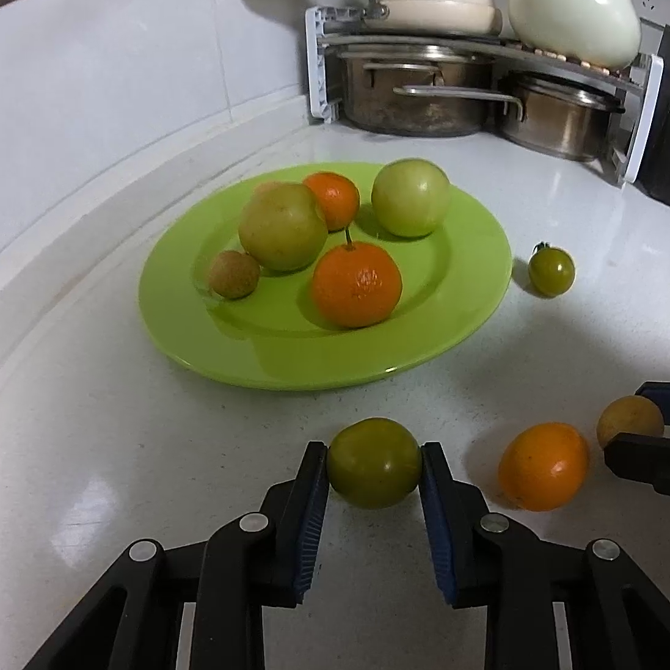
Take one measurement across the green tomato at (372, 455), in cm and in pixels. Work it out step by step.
True size ≈ 2.8 cm
Opposite edges: (367, 418), (381, 508)
Apparent size = sqrt((381 - 367)^2 + (508 - 418)^2) = 91 px
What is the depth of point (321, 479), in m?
0.101
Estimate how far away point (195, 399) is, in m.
0.161
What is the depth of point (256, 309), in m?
0.191
